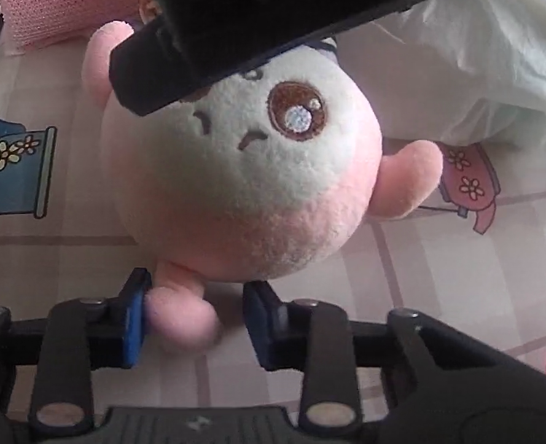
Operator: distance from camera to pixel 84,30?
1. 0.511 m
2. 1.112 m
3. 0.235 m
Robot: 3
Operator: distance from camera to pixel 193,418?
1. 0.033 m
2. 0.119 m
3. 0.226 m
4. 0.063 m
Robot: 4
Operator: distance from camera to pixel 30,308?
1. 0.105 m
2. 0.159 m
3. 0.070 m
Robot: 2
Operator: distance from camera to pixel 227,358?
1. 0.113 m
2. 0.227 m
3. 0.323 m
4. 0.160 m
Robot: 4
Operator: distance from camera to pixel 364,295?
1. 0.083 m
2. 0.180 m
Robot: 2
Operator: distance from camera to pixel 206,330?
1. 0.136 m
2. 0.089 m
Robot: 1
